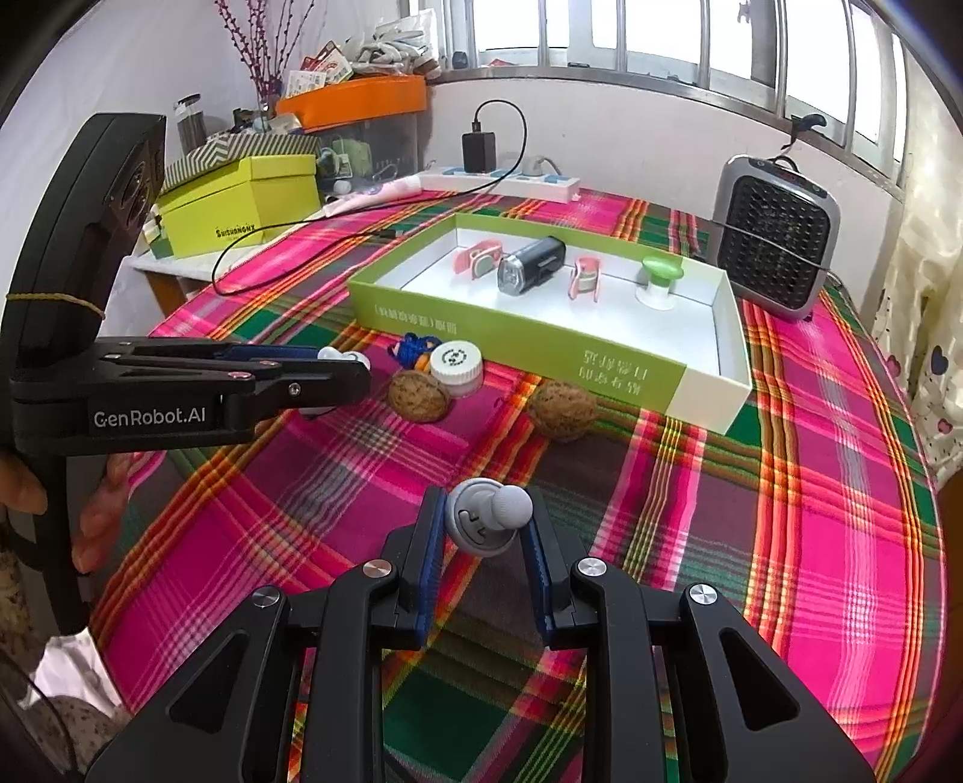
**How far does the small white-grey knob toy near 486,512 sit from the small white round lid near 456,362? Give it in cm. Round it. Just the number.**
10

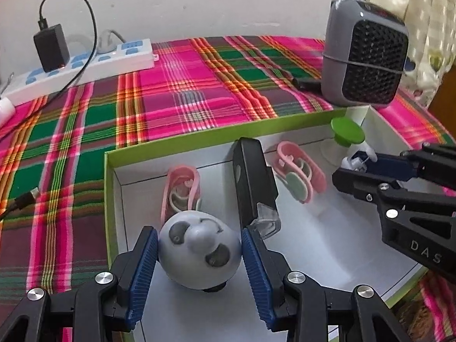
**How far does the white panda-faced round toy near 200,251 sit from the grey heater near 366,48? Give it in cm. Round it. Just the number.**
25

